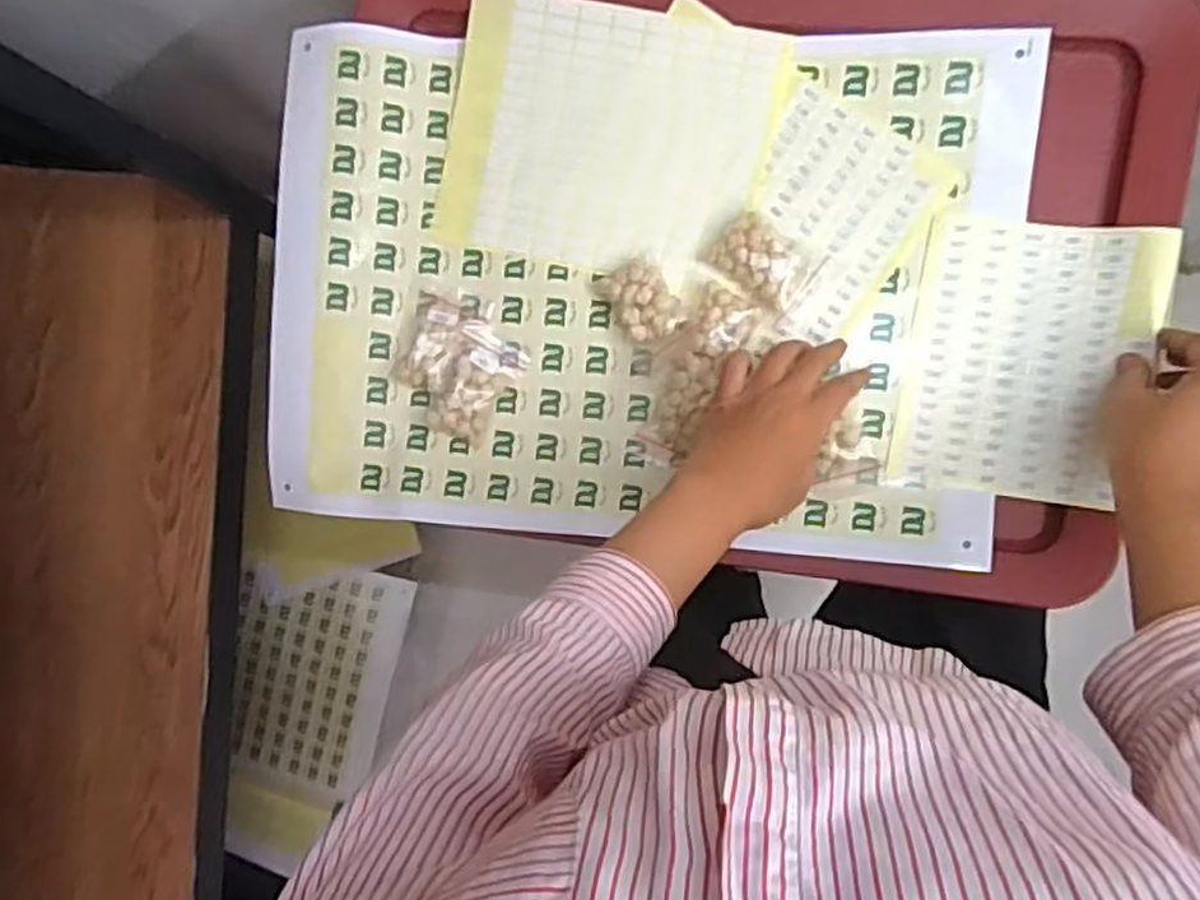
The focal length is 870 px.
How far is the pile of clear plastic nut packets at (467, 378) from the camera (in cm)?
58.2
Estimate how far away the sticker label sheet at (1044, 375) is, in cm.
53.2
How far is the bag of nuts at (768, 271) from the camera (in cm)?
55.0
